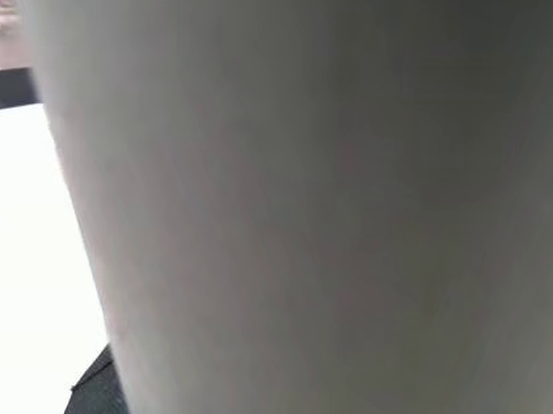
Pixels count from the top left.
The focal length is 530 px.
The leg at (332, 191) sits 4.1 centimetres from the camera.
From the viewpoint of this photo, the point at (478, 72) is 3.8 centimetres away.
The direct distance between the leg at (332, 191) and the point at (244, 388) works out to 2.3 centimetres.
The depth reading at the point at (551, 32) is 3.7 centimetres.
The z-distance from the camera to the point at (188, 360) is 5.3 centimetres.
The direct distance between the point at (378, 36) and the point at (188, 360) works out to 3.5 centimetres.
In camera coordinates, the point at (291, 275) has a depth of 4.5 centimetres.
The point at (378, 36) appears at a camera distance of 3.6 centimetres.
